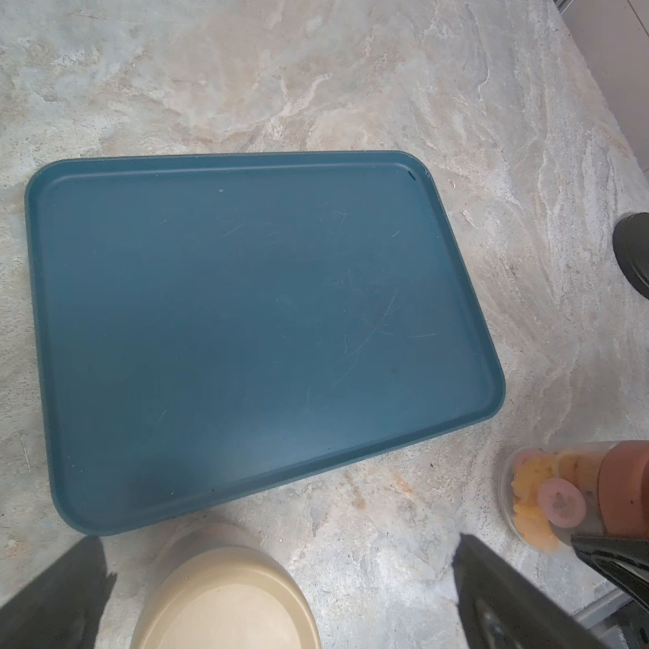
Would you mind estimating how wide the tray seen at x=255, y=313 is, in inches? 10.6 inches.
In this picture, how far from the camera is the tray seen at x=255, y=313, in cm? 29.5 centimetres.
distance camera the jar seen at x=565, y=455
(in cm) 28.5 centimetres.
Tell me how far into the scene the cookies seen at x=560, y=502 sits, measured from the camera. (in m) 0.275 metres.
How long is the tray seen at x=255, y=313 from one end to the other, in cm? 37.9 centimetres.
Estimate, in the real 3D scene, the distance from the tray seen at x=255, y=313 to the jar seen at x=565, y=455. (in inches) 10.5 inches.
